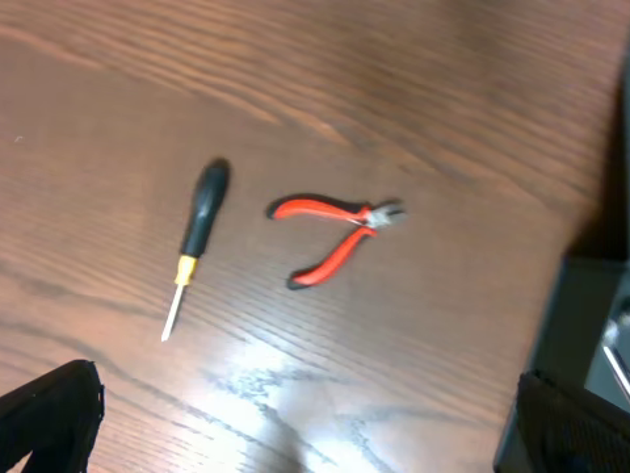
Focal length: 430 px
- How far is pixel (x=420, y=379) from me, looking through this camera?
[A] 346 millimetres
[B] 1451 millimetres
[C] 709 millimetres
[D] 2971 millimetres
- A
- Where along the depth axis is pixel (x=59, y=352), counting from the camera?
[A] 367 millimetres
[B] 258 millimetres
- A
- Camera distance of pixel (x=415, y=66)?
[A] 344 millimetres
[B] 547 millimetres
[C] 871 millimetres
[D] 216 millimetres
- A
